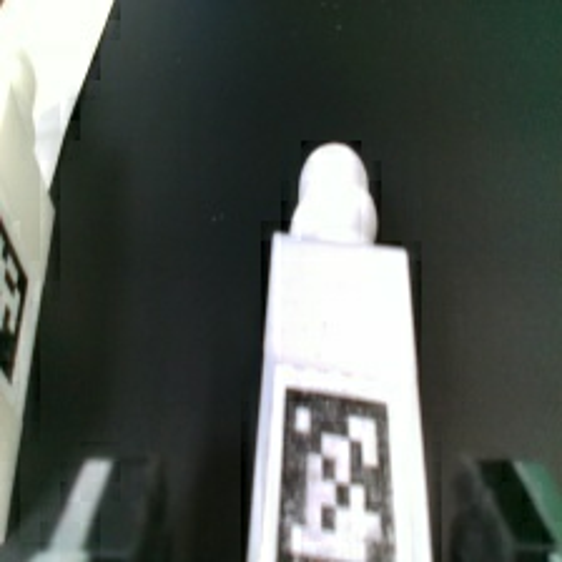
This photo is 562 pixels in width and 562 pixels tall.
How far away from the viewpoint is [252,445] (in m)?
0.104

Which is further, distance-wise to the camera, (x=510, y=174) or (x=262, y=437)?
(x=510, y=174)

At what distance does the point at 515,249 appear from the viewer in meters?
0.131

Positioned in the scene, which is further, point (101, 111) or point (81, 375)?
point (101, 111)

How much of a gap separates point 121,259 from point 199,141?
0.127 feet

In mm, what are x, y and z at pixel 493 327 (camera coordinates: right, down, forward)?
(63, 9, 120)

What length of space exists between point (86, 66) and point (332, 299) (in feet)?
0.434

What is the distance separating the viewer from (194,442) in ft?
0.340

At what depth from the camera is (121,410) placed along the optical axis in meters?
0.107

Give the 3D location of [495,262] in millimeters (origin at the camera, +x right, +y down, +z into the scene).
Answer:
(68, -3, 129)

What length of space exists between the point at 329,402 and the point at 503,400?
65 mm

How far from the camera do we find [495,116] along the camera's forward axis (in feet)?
0.516

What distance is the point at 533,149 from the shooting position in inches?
5.93

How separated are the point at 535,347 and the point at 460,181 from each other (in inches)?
1.63

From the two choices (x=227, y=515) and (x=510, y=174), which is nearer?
(x=227, y=515)

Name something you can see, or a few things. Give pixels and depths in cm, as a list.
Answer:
- rounded peg (339, 181): 10.1 cm
- leg (339, 377): 7.5 cm

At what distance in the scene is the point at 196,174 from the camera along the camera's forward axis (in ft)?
0.463

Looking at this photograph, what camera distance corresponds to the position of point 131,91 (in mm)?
158
